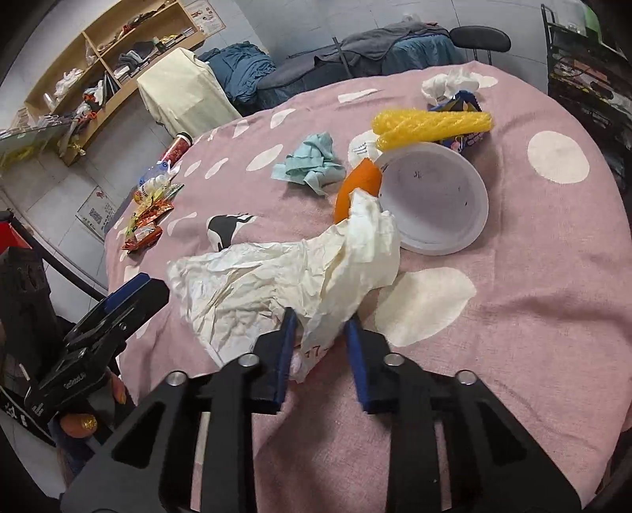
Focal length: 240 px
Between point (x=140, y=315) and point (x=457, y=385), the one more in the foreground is point (x=457, y=385).
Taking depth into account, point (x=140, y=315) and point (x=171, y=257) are 22.6 cm apart.
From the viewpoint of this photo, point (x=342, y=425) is 8.9 cm away.
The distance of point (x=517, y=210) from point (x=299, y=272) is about 16.8 cm.
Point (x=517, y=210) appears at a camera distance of 13.8 cm.
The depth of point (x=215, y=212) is 31.9 cm.
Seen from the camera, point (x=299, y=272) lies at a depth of 13.5 cm.
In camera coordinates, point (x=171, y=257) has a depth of 30.0 cm.
